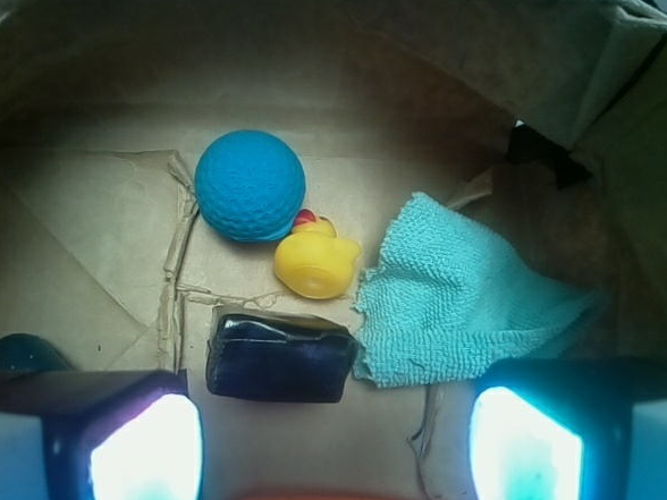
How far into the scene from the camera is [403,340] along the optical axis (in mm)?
146

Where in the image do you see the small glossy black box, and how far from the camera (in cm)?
[280, 355], 11.3 cm

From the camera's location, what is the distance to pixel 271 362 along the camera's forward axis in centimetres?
11.3

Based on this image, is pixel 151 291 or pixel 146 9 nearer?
pixel 146 9

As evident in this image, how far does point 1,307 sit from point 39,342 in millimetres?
24

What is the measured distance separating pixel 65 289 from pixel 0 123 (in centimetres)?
7.0

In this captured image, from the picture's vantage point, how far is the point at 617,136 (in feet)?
0.330

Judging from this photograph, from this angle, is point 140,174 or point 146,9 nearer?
point 146,9

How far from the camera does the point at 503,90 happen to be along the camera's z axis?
0.385 ft

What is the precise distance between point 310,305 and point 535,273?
0.096m

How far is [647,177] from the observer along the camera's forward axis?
0.093 metres

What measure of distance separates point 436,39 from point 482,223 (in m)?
0.080

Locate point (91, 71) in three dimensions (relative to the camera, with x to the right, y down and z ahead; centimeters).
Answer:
(-9.0, -6.7, 13.2)

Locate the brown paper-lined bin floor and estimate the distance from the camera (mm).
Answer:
(77, 236), 142 mm

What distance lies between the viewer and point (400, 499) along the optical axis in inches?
5.58

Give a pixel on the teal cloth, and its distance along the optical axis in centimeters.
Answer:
(452,293), 14.4 centimeters

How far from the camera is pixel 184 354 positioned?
14.1 cm

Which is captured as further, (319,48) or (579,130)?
(319,48)

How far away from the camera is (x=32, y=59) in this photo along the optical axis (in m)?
0.110

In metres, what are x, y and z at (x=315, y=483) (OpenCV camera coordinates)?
(-0.007, 0.090, 0.138)
